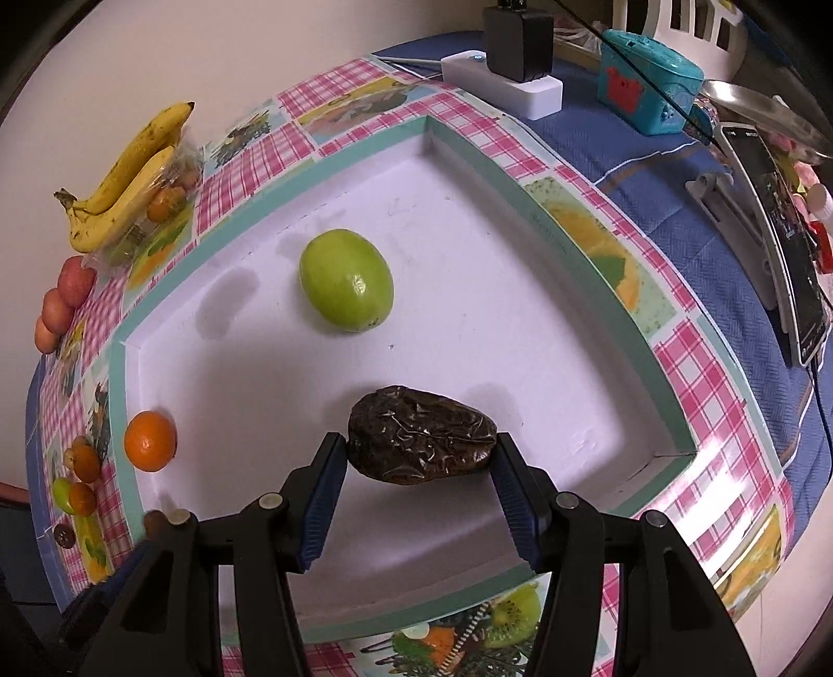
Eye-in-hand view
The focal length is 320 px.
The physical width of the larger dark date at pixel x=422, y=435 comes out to 1.3 in.
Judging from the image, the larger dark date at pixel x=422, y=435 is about 2.0 in long.
